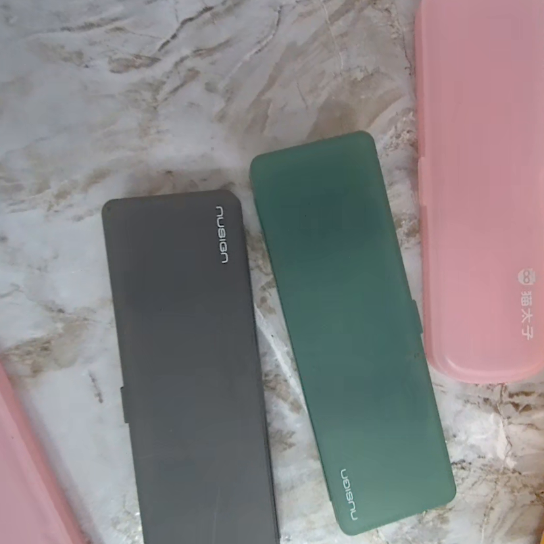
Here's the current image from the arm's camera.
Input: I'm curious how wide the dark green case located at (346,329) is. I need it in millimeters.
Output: about 72 millimeters
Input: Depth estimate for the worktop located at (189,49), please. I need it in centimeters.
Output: about 24.5 centimeters
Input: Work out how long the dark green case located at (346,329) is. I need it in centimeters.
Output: about 19.5 centimeters
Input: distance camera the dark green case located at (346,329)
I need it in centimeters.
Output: about 23.7 centimeters
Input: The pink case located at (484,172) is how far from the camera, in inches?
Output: about 9.9 inches
